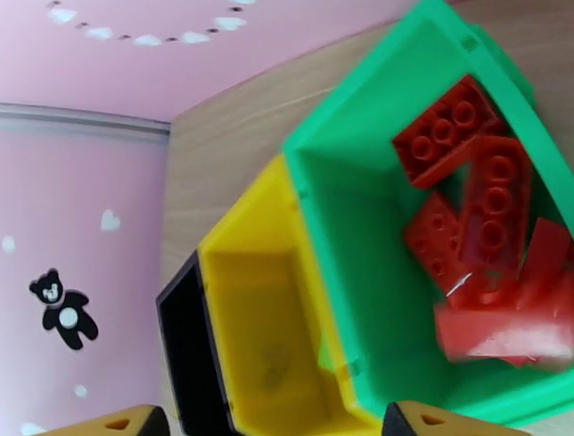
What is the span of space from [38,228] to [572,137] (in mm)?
660

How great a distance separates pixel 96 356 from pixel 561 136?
0.694 metres

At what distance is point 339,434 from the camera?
0.687 feet

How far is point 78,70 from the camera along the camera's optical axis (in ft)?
1.236

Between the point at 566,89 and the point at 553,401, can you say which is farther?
the point at 566,89

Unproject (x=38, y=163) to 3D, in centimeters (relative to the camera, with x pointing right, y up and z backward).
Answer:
(-39.2, 9.0, -53.0)

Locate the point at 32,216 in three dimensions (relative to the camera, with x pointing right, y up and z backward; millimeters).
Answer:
(-401, 5, -528)

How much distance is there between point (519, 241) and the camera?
0.459 feet

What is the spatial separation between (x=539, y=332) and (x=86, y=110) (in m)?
0.623

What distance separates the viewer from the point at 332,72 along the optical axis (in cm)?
30.8

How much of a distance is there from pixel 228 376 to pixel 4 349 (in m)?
0.501

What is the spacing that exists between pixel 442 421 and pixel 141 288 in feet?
2.085

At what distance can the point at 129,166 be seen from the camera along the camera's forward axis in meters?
0.621

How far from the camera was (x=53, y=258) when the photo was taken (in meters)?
0.549

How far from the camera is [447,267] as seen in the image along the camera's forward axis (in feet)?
0.628

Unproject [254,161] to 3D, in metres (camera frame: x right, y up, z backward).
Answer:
(-0.033, 0.057, -0.394)

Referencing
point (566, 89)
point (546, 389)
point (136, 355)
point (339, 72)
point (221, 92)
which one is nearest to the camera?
point (546, 389)

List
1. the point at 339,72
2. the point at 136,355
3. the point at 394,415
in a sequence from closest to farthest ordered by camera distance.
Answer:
the point at 394,415 < the point at 339,72 < the point at 136,355

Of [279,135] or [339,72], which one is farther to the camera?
[279,135]

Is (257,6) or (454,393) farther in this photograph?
(257,6)

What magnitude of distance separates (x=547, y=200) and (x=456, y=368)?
102 millimetres

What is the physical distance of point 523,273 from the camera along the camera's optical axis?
130mm

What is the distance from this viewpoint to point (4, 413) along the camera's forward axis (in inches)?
18.87
